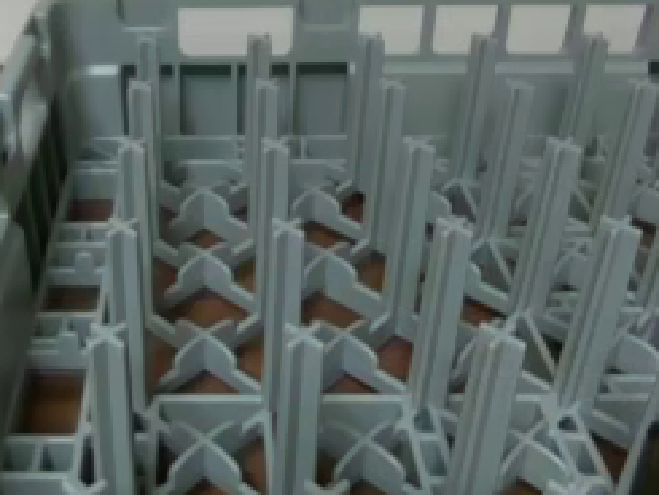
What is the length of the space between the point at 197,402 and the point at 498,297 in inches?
5.62

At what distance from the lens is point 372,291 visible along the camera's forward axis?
0.387 m

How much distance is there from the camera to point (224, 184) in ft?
1.469

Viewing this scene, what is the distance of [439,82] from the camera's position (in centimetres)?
46.8

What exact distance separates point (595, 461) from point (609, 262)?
68 mm

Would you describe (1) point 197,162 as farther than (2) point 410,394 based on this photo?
Yes

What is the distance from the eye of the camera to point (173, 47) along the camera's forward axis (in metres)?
0.434

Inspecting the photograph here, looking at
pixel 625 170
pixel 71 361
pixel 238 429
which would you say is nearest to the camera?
pixel 238 429

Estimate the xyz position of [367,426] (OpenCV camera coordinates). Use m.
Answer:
(0.012, 0.064, 0.326)

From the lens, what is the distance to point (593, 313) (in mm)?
318

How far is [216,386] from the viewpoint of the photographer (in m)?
0.345

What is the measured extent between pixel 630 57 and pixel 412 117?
0.374 ft

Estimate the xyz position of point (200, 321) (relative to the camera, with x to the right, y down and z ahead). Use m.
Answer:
(-0.057, 0.032, 0.377)

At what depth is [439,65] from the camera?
47.0cm

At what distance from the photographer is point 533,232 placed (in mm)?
362

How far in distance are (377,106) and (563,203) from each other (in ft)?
0.442

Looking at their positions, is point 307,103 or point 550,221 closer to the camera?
point 550,221

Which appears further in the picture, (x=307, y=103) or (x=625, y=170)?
(x=307, y=103)

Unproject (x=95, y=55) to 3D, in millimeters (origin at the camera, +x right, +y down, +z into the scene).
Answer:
(-119, -98, 429)

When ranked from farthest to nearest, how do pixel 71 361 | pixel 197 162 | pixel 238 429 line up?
pixel 197 162 > pixel 71 361 > pixel 238 429

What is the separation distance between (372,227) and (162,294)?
109mm

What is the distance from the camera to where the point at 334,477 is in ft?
1.018

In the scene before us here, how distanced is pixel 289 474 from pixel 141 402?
6.6 centimetres
